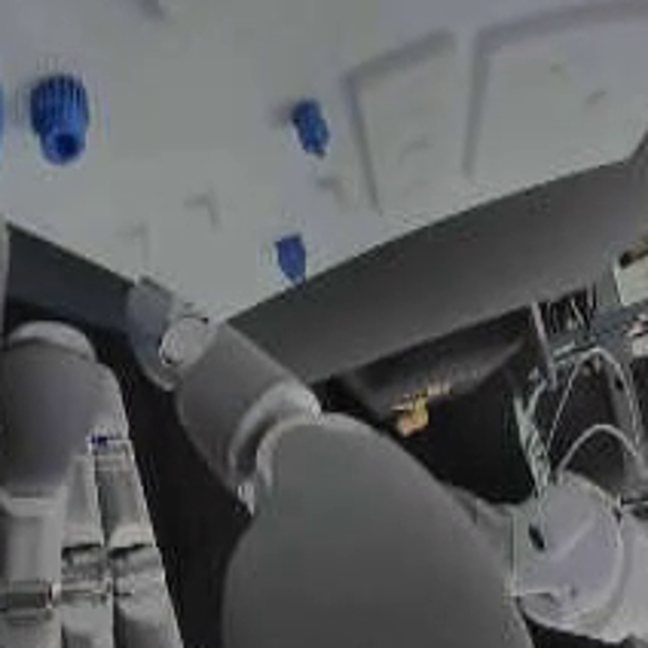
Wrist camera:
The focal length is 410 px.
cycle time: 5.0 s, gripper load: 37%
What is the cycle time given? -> The cycle time is 5.0 s.
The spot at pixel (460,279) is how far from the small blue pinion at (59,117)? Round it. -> 18 inches
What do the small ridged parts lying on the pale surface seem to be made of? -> They seem to be made of plastic.
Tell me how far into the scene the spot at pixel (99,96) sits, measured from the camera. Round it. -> 6 inches
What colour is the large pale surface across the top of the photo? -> It is a light grey or off-white.
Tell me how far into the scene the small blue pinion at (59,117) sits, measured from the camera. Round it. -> 5 inches
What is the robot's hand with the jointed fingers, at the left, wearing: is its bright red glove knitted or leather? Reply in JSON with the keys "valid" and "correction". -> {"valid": false, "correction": "The hand isn't wearing a bright red glove; it is grey and mechanical-looking."}
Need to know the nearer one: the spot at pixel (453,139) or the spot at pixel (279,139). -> The spot at pixel (279,139)
